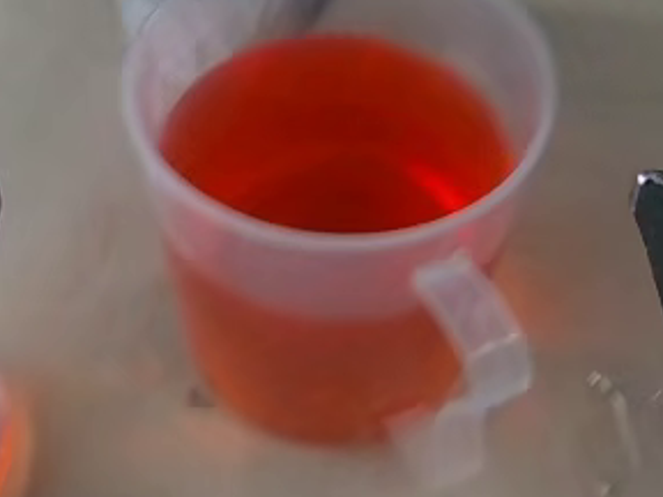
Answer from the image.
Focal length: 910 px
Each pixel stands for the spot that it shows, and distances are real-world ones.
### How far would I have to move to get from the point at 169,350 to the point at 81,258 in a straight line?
43mm

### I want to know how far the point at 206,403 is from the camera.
248mm

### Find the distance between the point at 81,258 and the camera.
272mm

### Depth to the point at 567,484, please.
236mm

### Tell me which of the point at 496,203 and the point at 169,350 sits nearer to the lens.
the point at 496,203

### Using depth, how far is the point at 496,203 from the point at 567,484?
83mm

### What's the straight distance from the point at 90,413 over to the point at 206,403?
31mm

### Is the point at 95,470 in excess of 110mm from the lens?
yes

